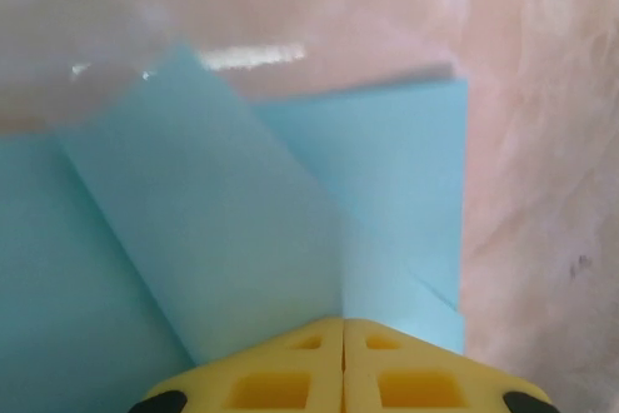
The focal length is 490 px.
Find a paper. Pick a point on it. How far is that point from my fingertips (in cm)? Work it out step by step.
Where the fingertips would meet: at (343, 340), depth ~ 9.4 cm
Paper: at (236, 219), depth ~ 7.6 cm
Ahead = object depth - fingertip depth = 7.6 - 9.4 = -1.8 cm
Right of the fingertips ~ -1.7 cm
Down from the fingertips ~ -2.5 cm
Distance = sqrt(ahead**2 + right**2 + down**2) = sqrt((-1.8)**2 + (-1.7)**2 + (-2.5)**2) = 3.5 cm
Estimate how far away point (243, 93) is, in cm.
7.4
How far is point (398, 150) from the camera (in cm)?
9.6
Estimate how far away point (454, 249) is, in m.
0.113
